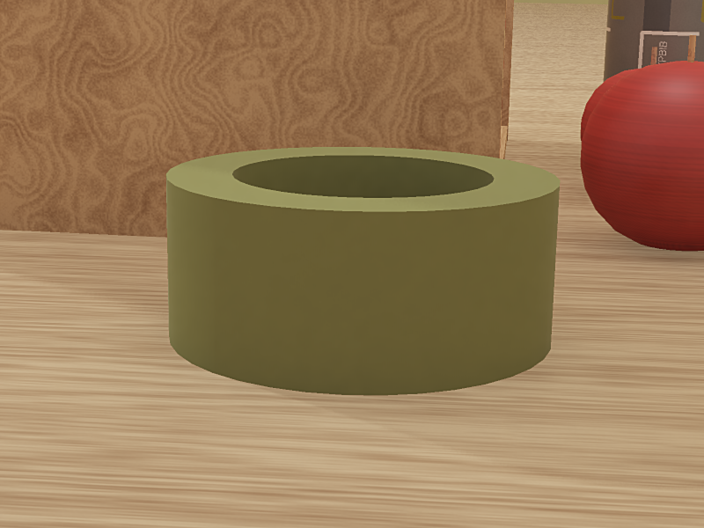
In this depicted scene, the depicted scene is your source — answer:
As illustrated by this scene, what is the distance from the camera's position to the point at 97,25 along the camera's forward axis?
490 mm

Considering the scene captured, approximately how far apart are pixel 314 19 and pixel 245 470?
24.5cm

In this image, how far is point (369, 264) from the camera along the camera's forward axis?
12.46 inches

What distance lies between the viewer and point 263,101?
48.8cm

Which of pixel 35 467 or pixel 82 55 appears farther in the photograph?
pixel 82 55

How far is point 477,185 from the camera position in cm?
38.4

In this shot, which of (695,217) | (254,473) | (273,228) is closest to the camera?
(254,473)

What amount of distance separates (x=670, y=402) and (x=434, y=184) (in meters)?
0.112

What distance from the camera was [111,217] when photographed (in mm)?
507

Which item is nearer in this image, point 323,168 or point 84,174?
point 323,168

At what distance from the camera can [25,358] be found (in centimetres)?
35.0

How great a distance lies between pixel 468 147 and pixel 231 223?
0.176 m

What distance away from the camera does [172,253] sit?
0.354 metres

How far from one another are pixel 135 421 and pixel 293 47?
21.7cm

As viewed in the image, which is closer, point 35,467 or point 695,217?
point 35,467

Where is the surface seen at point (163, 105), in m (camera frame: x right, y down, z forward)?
(-0.074, -0.062, 0.494)

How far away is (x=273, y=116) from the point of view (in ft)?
1.604

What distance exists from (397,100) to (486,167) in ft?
0.343

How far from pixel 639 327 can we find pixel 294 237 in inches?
5.06

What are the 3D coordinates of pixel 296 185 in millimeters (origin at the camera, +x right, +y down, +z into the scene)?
(-18, -25, 401)

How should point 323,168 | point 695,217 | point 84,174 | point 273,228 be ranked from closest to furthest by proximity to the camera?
point 273,228 → point 323,168 → point 695,217 → point 84,174

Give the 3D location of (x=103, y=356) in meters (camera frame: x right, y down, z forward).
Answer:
(-0.069, 0.026, 0.352)

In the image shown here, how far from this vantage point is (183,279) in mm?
346
